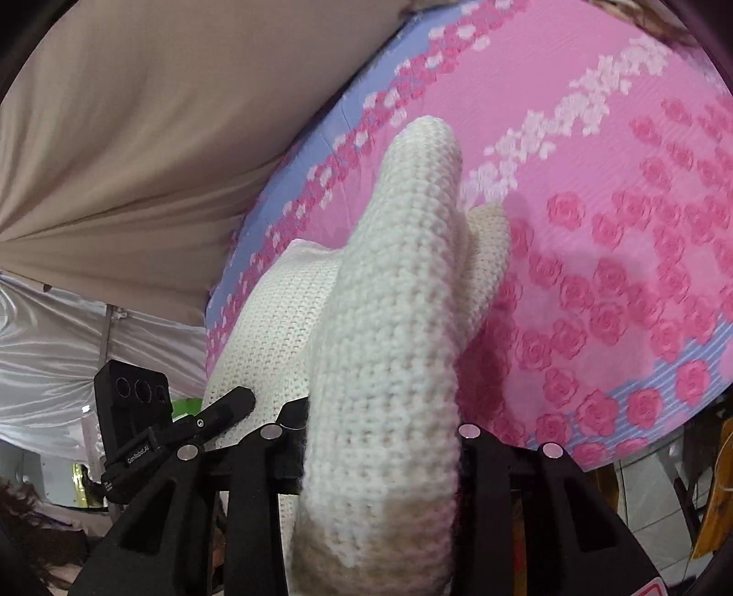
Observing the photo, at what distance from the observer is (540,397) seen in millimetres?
204

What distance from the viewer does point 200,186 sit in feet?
2.156

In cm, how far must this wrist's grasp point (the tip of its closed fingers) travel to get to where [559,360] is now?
17.5

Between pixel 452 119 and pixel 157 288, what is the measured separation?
1137 mm

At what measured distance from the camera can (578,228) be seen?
191mm

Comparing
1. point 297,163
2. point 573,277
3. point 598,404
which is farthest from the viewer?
point 297,163

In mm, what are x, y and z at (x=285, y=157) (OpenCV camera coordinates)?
(-233, -435, 692)

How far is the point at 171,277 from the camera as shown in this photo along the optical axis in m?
0.897

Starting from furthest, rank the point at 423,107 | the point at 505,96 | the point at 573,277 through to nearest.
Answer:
the point at 423,107, the point at 505,96, the point at 573,277

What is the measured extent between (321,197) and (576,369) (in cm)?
49.6

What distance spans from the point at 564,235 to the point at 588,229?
0.085ft

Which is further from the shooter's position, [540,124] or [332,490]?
[540,124]

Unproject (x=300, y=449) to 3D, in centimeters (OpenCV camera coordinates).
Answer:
(-2.1, 4.3, 7.7)

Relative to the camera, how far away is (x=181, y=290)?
0.976m

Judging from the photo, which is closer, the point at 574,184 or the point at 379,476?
the point at 379,476

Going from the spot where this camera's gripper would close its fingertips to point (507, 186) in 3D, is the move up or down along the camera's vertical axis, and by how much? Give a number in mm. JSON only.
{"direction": "up", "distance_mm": 164}

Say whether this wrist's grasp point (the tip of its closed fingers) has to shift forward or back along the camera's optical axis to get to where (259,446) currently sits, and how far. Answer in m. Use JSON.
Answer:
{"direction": "back", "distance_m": 0.056}

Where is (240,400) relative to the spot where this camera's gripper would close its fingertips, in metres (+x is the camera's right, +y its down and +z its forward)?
(-0.087, 0.024, 0.041)

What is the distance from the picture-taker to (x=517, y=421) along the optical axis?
0.704 ft

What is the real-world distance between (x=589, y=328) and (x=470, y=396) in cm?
13.1

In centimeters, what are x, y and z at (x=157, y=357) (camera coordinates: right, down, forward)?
(-87.1, 19.2, 92.0)

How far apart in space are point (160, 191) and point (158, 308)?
1.775 ft

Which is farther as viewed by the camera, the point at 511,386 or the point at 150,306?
the point at 150,306

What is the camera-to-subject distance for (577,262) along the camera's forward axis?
192 mm

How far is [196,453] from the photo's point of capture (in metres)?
0.068

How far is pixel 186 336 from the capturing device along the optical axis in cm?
101.2

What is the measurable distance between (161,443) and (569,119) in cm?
48.8
